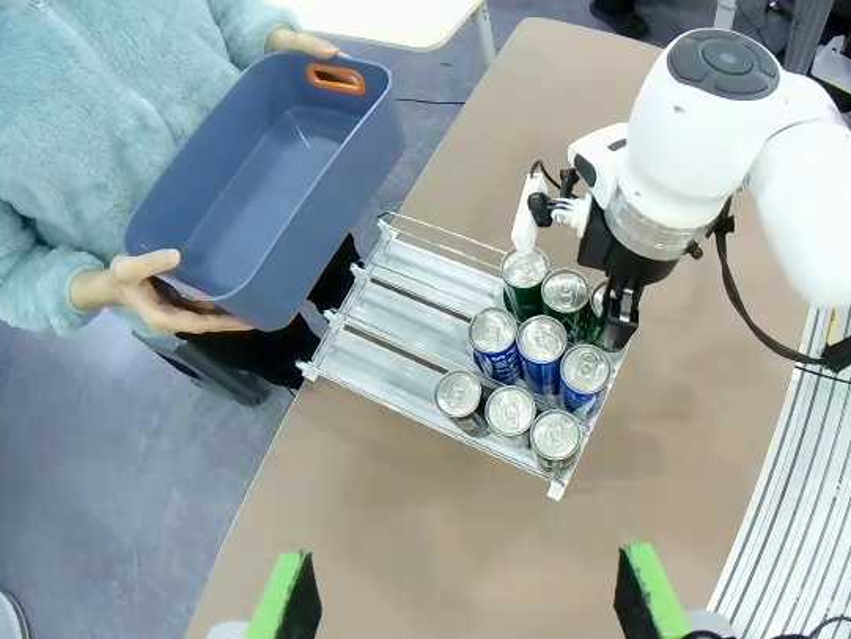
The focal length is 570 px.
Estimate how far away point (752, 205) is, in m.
0.727
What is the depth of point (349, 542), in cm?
68.9
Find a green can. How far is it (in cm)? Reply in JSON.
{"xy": [565, 287], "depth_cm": 58.5}
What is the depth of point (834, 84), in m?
1.443
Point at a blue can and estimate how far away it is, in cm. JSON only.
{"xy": [540, 334], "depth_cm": 57.4}
